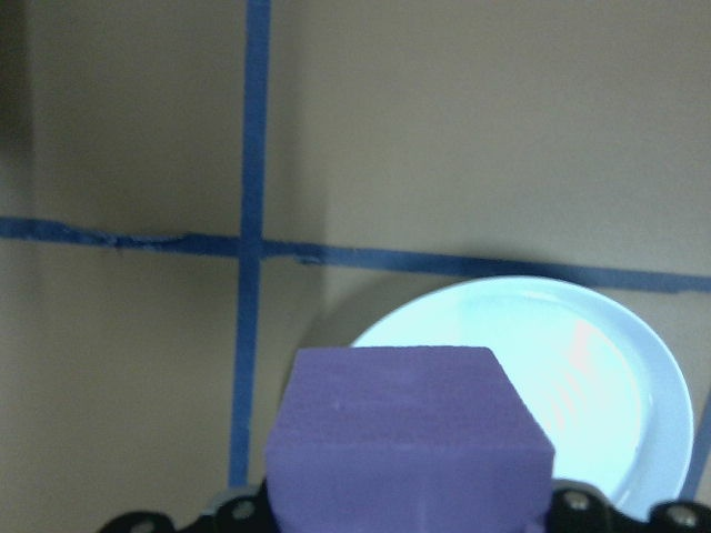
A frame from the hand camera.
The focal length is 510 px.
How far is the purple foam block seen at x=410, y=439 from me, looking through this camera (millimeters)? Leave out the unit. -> 125
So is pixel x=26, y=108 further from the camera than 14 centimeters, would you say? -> Yep
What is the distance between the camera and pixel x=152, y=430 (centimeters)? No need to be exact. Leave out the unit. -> 26
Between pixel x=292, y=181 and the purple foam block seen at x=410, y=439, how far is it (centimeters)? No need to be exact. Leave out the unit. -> 14
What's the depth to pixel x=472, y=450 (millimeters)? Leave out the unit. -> 122
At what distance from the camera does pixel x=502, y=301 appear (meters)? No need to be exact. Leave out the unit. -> 0.24
